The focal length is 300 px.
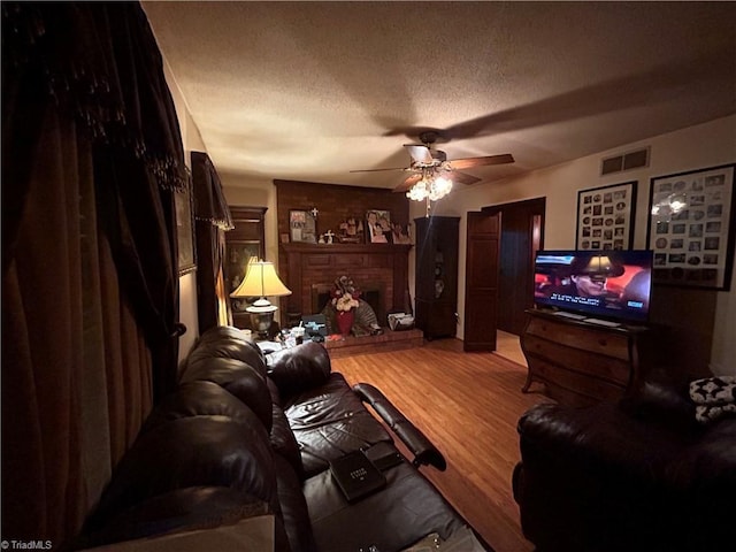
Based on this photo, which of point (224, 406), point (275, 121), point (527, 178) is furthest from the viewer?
point (527, 178)

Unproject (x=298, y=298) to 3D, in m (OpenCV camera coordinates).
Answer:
(-1.03, 0.33, 4.45)

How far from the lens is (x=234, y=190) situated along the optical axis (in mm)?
4141

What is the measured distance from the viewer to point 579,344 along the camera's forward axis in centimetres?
243

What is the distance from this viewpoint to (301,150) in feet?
9.38

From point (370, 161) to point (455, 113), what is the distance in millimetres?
1305

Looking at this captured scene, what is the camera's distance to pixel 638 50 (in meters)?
1.38

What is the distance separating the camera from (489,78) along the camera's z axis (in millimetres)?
1609

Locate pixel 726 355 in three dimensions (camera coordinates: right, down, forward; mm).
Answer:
(2503, 559, 2109)

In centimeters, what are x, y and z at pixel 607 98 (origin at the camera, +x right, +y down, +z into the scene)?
(145, -107, 182)

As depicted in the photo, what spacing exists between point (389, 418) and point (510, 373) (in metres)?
2.37

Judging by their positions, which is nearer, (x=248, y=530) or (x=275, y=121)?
(x=248, y=530)

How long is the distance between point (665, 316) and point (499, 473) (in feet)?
6.29

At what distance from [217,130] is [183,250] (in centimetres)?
132

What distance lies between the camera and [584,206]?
2.94m

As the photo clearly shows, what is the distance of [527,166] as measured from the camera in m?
3.28

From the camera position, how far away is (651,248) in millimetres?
2475

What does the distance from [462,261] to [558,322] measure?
6.32ft

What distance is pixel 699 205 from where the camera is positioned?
2.19m

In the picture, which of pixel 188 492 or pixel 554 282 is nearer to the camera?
pixel 188 492

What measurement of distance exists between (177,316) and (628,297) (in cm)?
295

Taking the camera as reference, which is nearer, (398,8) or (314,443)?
(398,8)

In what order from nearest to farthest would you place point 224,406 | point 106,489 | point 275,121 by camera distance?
point 106,489 < point 224,406 < point 275,121
